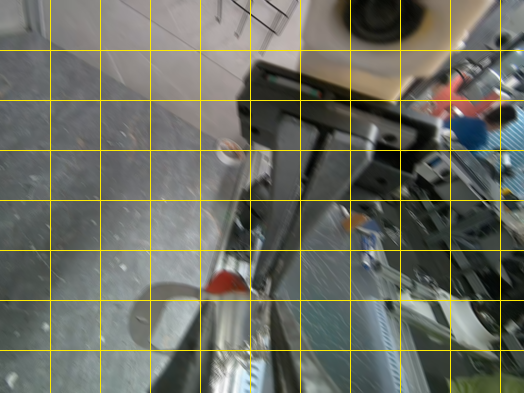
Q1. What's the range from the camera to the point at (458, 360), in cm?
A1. 76.5 centimetres

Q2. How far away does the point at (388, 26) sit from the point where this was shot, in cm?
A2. 6.4 centimetres

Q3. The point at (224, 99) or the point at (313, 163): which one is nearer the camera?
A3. the point at (313, 163)

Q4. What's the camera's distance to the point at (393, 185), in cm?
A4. 13.5 centimetres

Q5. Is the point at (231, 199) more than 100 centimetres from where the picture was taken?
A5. no

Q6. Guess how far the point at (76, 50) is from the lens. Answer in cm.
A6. 63.0 centimetres

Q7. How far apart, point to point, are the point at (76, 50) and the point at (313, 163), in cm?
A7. 90.4 centimetres

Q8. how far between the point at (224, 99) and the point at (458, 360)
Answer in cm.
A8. 106.5 centimetres

